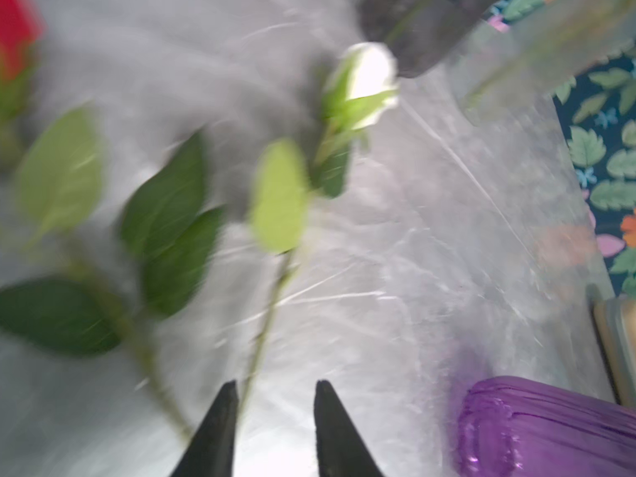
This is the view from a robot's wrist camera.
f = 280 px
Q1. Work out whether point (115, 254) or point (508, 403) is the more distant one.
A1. Point (508, 403).

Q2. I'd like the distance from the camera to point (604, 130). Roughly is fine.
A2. 62 centimetres.

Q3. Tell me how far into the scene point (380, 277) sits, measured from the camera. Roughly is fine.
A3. 23 centimetres.

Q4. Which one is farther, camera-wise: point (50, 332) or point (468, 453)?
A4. Point (468, 453).

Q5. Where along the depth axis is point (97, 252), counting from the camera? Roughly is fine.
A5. 12 centimetres.

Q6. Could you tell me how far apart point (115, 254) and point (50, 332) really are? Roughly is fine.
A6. 4 centimetres.

